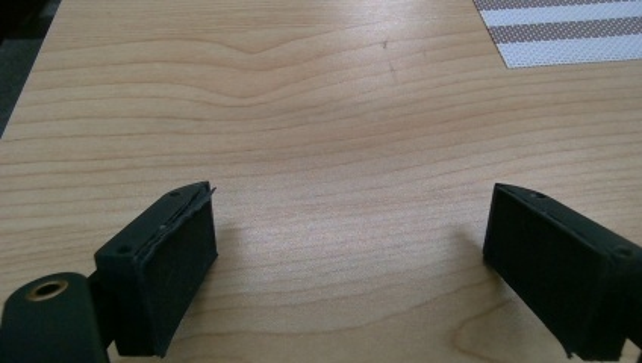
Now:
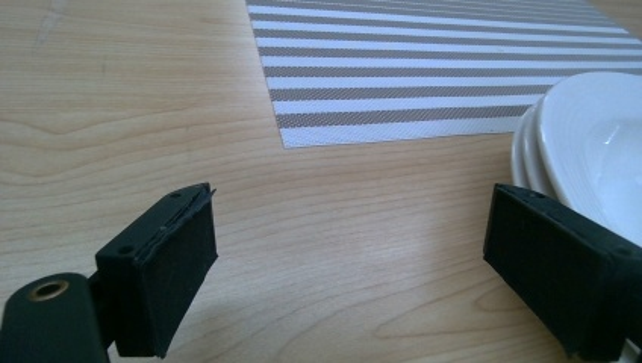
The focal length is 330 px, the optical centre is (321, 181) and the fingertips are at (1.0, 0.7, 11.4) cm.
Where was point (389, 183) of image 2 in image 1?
out of view
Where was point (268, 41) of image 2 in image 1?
out of view
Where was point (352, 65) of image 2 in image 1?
out of view
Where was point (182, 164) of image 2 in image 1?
[388, 86]
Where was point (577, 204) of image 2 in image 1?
out of view
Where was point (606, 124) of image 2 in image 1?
out of view
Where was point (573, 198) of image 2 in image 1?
out of view
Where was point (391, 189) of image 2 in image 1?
out of view
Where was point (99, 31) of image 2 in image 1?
out of view
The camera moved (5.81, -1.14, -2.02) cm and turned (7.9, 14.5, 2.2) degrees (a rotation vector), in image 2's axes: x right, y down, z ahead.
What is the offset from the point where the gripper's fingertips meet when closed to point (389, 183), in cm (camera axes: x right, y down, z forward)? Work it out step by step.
Same point in image 1: out of view, so can't triangulate
Estimated depth: about 17.6 cm
Right of the camera = (x - centre x) * depth / focal length = (389 - 321) * 17.6 / 330 = 3.6 cm
Down from the camera = (y - centre y) * depth / focal length = (183 - 181) * 17.6 / 330 = 0.1 cm
Offset = (right, down, depth) - fingertips = (3.6, 0.1, 17.6) - (1.0, 0.7, 11.4) = (2.6, -0.6, 6.2) cm
Would closing now pinch that exact spot? no
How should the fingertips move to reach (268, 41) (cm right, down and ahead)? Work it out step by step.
Same point in image 1: out of view, so can't triangulate
Estimated depth: about 23.1 cm
Right of the camera = (x - centre x) * depth / focal length = (268 - 321) * 23.1 / 330 = -3.7 cm
Down from the camera = (y - centre y) * depth / focal length = (41 - 181) * 23.1 / 330 = -9.8 cm
Offset = (right, down, depth) - fingertips = (-3.7, -9.8, 23.1) - (1.0, 0.7, 11.4) = (-4.7, -10.5, 11.7) cm
Would closing now pinch that exact spot? no
